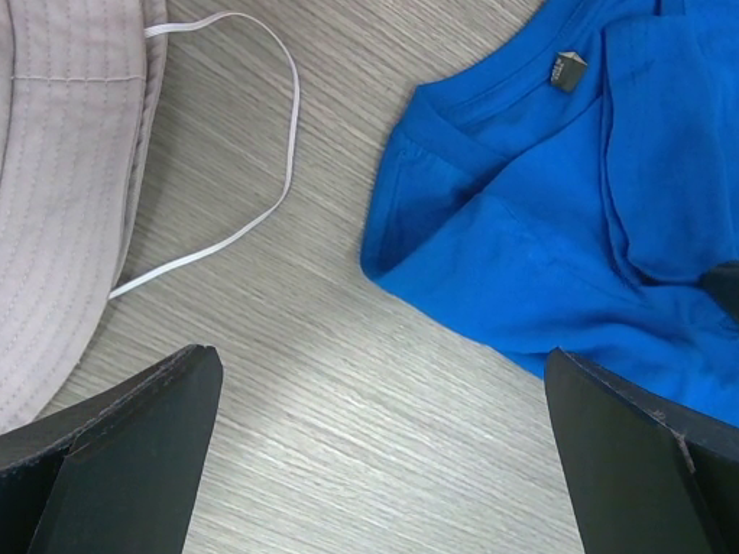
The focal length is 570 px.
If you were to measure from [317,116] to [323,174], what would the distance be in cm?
2.6

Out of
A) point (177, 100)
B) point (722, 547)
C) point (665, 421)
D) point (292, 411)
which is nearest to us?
point (722, 547)

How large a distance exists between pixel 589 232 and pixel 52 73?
24.6 cm

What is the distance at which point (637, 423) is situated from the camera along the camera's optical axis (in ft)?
0.305

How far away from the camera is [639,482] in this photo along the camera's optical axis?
0.092m

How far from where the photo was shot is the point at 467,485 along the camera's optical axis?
0.293 metres

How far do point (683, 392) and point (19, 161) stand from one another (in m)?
0.329

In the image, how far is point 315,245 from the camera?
0.882 feet

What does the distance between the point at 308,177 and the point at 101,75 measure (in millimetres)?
92

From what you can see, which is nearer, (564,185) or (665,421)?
(665,421)

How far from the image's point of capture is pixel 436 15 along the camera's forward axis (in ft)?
0.877

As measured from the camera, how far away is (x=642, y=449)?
0.091m

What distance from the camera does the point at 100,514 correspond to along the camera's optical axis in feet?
0.290

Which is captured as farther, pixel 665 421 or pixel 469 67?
pixel 469 67

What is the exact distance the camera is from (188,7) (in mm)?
250

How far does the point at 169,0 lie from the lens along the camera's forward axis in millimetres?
249

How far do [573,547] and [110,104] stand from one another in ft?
1.045

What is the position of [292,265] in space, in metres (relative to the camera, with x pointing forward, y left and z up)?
(0.268, 0.036, 0.005)

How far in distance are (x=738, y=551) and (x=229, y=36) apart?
10.12 inches

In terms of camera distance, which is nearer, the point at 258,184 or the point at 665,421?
the point at 665,421

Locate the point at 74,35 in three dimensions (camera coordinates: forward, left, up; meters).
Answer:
(0.232, 0.117, 0.096)

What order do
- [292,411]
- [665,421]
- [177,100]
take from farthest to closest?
[292,411], [177,100], [665,421]

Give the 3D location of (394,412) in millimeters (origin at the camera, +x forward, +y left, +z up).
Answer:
(283, -12, -68)
